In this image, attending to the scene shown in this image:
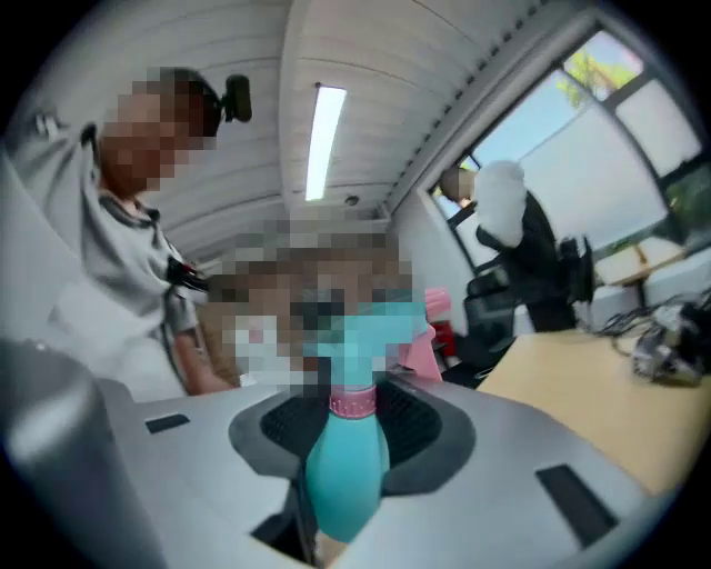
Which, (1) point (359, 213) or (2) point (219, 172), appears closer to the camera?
(2) point (219, 172)

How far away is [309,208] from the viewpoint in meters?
2.402

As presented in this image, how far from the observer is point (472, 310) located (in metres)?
1.297

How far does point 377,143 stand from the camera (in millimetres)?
1652

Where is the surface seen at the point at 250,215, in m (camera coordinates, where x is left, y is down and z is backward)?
(1.450, -1.002, -2.007)

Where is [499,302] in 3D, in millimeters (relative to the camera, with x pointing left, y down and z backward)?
(-1111, 121, -1056)

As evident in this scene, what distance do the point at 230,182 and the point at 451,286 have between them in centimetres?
329.4

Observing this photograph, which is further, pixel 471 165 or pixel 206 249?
pixel 206 249

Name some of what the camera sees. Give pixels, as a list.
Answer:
- pink collar (352, 403)
- bottle (347, 472)

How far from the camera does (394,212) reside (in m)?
3.033

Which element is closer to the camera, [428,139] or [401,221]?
[428,139]

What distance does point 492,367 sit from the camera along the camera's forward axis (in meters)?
0.895

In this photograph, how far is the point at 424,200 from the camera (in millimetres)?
2405

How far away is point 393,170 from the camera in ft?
7.273

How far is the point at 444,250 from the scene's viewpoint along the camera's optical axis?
7.797 feet

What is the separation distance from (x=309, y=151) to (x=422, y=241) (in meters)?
2.204

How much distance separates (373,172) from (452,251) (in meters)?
1.643

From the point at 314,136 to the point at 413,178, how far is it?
1.748 m
